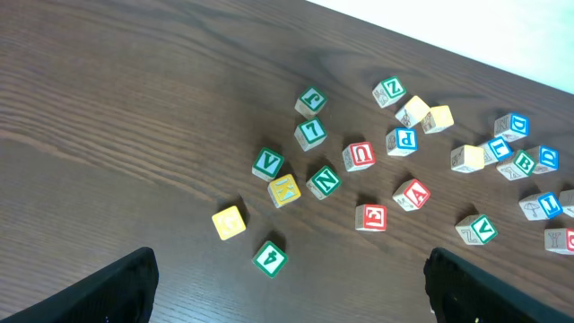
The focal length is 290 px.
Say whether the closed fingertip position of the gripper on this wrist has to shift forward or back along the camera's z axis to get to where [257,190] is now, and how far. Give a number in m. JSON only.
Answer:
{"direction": "forward", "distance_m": 0.281}

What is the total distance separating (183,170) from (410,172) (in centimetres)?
31.1

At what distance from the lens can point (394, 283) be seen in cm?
37.1

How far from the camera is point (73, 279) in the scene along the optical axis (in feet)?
1.047

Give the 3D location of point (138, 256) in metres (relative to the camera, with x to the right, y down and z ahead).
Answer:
(-0.045, 0.028, 0.086)

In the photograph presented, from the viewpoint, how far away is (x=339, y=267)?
1.201 ft

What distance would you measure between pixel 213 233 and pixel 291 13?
35.1 centimetres

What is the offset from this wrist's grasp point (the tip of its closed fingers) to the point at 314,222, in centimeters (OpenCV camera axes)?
(3.3, 4.4, 28.1)

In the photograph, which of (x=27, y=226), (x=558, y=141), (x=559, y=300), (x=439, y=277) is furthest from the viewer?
(x=558, y=141)

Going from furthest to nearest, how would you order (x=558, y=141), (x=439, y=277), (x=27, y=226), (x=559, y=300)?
(x=558, y=141), (x=559, y=300), (x=27, y=226), (x=439, y=277)

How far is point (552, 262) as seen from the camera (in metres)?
0.412

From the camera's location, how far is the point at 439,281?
0.087m

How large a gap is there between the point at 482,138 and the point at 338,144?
0.234 metres

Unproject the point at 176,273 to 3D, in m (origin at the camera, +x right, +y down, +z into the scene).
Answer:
(-0.131, 0.129, 0.337)

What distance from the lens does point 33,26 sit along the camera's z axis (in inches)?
15.40

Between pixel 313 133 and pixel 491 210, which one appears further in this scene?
pixel 491 210

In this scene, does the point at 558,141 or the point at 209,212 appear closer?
the point at 209,212

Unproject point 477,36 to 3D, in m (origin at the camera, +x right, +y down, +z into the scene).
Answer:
(0.295, -0.197, 0.452)

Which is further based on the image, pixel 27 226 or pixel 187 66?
pixel 187 66

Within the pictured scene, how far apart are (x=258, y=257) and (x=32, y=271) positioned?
247 millimetres

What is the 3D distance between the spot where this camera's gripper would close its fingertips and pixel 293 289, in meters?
0.283

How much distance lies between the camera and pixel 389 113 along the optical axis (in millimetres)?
436

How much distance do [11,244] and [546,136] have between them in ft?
2.475

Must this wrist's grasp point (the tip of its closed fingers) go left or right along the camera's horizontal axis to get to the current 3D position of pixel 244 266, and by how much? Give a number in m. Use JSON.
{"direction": "left", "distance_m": 0.053}

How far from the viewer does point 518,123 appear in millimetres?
431

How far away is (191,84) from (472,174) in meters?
0.426

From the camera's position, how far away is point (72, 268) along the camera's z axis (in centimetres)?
32.2
